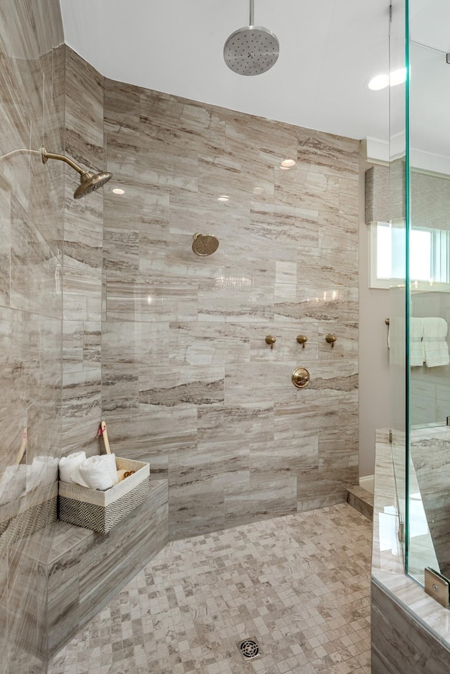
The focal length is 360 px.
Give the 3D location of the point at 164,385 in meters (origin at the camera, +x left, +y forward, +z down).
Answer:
(0.34, 2.02, 0.28)

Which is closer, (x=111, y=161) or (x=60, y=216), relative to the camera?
(x=60, y=216)

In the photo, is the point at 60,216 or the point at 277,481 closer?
the point at 60,216

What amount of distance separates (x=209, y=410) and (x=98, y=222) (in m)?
1.20

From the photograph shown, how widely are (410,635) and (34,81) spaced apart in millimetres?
1786

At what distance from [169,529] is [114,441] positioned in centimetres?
61

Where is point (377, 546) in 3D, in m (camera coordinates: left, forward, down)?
(-0.51, 1.19, 0.70)

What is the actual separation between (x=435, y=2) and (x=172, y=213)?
1.38 meters

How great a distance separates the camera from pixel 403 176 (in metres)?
1.05

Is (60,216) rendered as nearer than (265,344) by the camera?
Yes

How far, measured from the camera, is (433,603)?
0.91 meters

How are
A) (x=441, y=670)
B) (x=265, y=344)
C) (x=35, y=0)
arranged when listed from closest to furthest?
(x=441, y=670) < (x=35, y=0) < (x=265, y=344)

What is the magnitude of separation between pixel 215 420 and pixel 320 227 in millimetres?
1432

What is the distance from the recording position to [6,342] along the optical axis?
0.80 m

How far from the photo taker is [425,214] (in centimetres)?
96

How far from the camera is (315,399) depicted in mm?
2381

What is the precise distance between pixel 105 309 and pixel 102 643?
56.3 inches

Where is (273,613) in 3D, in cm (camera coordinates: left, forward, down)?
(-21, 151, 117)

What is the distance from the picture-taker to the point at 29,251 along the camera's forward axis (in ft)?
3.24

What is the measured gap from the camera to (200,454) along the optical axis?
2094mm

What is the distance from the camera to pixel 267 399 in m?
2.25

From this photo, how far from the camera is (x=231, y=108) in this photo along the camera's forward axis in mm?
2127

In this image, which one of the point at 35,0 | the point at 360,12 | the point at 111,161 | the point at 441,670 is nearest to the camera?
the point at 441,670
